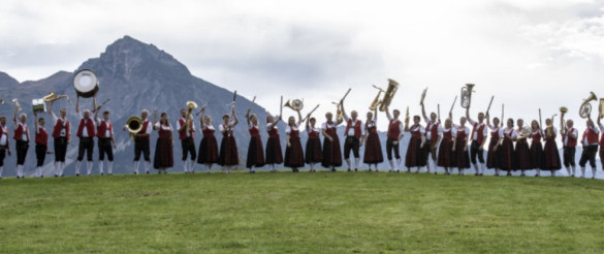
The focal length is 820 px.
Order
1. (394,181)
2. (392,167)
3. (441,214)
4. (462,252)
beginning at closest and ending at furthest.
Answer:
(462,252)
(441,214)
(394,181)
(392,167)

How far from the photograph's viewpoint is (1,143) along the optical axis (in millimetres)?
31760

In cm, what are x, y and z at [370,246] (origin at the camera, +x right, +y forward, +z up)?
(151, 1819, -264)

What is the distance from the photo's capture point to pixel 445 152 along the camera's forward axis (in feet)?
108

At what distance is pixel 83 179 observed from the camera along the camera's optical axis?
30382mm

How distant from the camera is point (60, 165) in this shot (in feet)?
108

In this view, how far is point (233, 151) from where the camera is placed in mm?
33088

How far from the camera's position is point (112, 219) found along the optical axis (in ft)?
70.8

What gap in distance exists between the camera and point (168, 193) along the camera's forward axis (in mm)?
25857

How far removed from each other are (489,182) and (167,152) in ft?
41.8

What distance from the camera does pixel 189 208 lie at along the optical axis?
2313 centimetres

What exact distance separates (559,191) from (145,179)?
14.4 m

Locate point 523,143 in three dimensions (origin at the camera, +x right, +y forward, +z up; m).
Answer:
(8.96, 33.00, -0.65)

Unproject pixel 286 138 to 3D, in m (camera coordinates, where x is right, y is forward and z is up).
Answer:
(-0.62, 33.11, -0.48)

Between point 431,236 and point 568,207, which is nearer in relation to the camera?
point 431,236

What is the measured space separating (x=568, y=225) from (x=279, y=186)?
1007cm

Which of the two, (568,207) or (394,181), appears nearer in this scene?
(568,207)

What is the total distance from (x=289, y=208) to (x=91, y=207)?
5.71 metres

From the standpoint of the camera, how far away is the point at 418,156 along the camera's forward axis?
33.7 m

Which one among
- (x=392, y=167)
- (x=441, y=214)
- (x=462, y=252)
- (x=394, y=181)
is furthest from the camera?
(x=392, y=167)

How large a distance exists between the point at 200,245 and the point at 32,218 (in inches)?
240

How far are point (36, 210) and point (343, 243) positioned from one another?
385 inches

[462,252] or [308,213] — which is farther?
[308,213]
